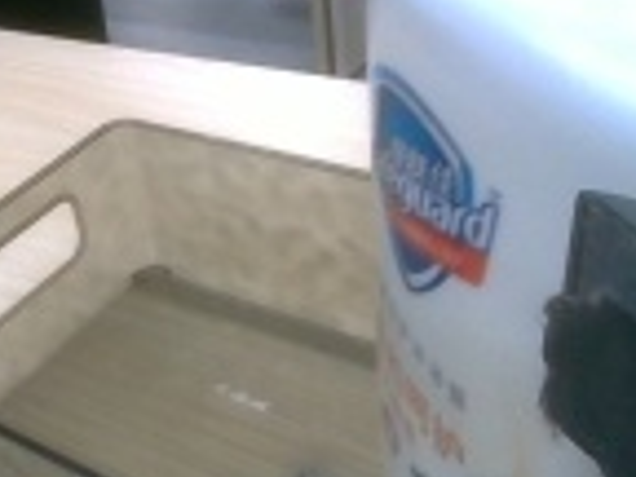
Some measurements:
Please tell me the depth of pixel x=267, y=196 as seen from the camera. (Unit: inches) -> 14.9 in
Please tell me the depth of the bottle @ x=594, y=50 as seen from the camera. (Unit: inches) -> 5.0 in
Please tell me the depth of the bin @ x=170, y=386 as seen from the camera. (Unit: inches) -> 14.6 in
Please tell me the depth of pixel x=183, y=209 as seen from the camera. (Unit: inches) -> 15.8 in
